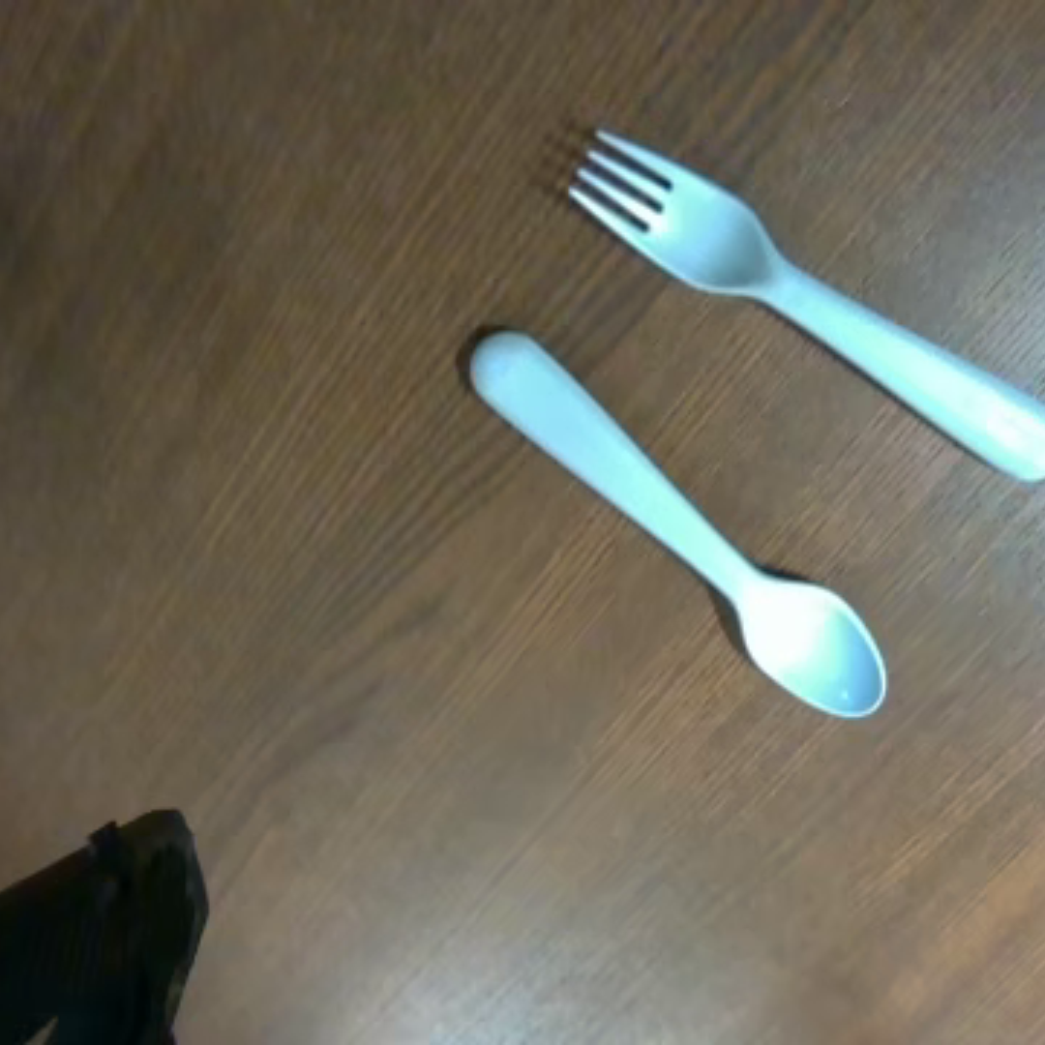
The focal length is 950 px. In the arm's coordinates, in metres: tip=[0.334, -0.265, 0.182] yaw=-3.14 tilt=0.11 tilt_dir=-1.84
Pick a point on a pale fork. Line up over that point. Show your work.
Pale fork: at (692, 227)
Spot straight below the gripper: (639, 429)
Gap right in the image ~ 0.014 m
Gap up in the image ~ 0.057 m
Image right, in the arm's axes = (cos(yaw), sin(yaw)) = (cos(-3.14), sin(-3.14)) = (-1.000, -0.002)
Image up, in the arm's axes = (-sin(yaw), cos(yaw)) = (0.002, -1.000)
Move = gap right * image right + gap up * image up = 0.014 * (-1.000, -0.002) + 0.057 * (0.002, -1.000) = (-0.014, -0.057) m
New position = tip + move = (0.334, -0.265) + (-0.014, -0.057) = (0.320, -0.322) m
Distance to move = sqrt((-0.014)**2 + (-0.057)**2) = 0.059 m
Lined up before moving (within 0.02 m)? 0.059 >= 0.02, so no
